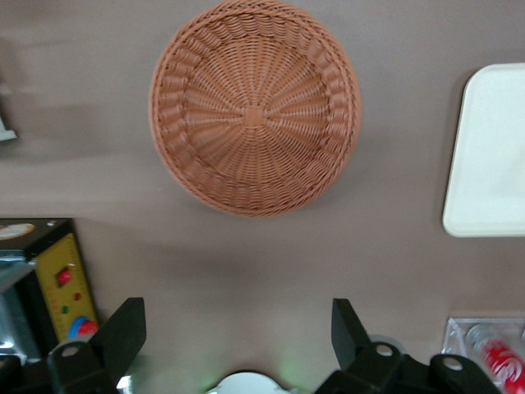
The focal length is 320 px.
How far forward, along the gripper's axis, is the empty basket seen at (253,107) from the tips of the jaws?
33.5 centimeters
Compute the up-down displacement of the empty basket seen at (253,107) from the gripper's pointing axis in the gripper's own frame.
13.8 centimeters up
